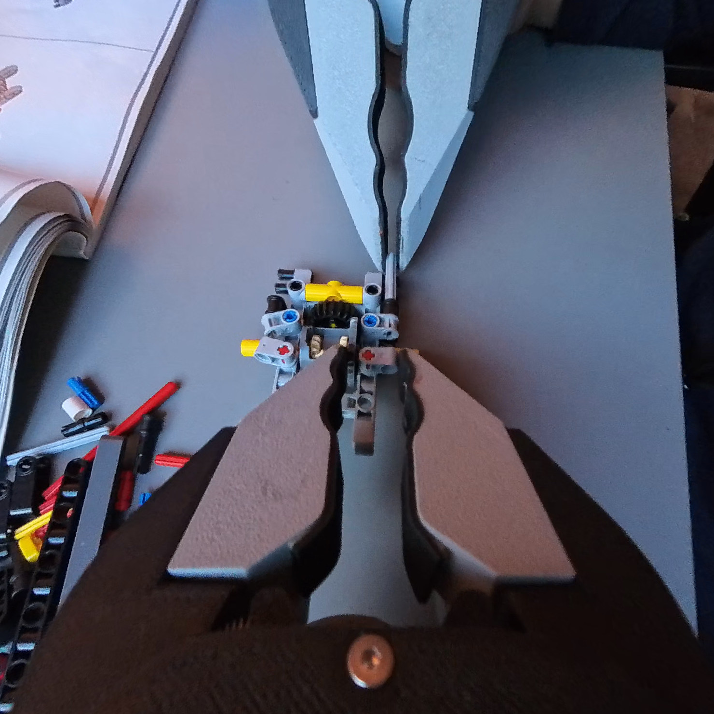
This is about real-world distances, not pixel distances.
The Euclidean distance from the spot at pixel (382, 293) to the spot at pixel (256, 253) measures 7.0 cm.
From the viewpoint of this photo, the spot at pixel (243, 69) is 25.2 cm away.
Between the spot at pixel (256, 253) and the spot at pixel (458, 108), the greater distance from the camera belongs to the spot at pixel (256, 253).
The distance from the camera to the spot at pixel (561, 294) is 19.0 cm.
From where the picture was taken, the spot at pixel (496, 124) is about 23.3 cm away.
Between the spot at pixel (235, 175) and the spot at pixel (382, 293), the one more in the foreground is the spot at pixel (382, 293).
